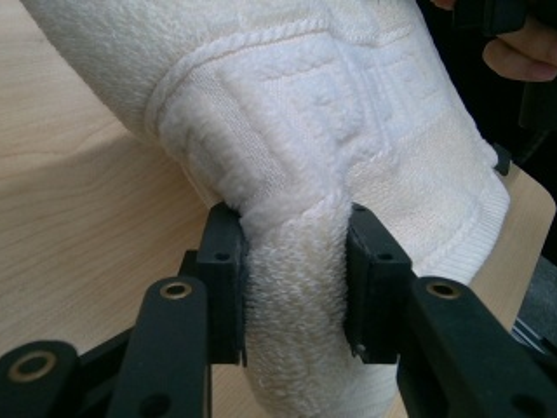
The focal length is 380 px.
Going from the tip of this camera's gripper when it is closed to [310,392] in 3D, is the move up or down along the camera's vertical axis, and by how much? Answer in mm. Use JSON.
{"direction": "down", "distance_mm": 35}

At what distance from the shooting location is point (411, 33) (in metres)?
0.175

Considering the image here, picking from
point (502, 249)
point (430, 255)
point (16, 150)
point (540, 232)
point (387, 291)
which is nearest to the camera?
point (387, 291)

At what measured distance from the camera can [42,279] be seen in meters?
0.158

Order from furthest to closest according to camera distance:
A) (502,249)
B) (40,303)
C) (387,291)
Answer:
(502,249) > (40,303) > (387,291)

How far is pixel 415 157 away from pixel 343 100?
0.052m

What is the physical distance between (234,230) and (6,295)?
125 millimetres

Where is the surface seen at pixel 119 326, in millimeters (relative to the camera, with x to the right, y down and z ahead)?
(-70, 52, 160)

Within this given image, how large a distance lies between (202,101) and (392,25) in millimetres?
118

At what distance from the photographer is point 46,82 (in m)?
0.223

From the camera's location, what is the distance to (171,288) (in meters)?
0.069

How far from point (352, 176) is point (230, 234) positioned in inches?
1.68

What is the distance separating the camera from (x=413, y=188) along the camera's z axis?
13.8 centimetres

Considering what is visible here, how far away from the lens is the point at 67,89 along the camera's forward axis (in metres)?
0.226

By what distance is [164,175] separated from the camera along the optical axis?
0.714 feet

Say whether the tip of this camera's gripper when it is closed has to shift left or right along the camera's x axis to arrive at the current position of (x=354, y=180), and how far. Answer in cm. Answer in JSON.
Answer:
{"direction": "right", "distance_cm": 2.1}

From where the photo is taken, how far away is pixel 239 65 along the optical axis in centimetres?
8.8

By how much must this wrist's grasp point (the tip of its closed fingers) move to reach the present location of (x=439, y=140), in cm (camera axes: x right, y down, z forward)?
(6.8, -3.7, 5.3)

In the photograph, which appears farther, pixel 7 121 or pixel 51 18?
pixel 7 121

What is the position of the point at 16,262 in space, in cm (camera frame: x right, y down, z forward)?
(-11.6, 2.4, 15.8)

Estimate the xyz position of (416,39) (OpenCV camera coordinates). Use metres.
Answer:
(0.063, -0.078, 0.177)

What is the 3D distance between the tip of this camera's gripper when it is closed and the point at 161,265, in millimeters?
94

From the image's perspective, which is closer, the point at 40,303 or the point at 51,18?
the point at 51,18

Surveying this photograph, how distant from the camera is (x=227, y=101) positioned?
0.283ft

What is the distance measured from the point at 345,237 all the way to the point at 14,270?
0.148 metres
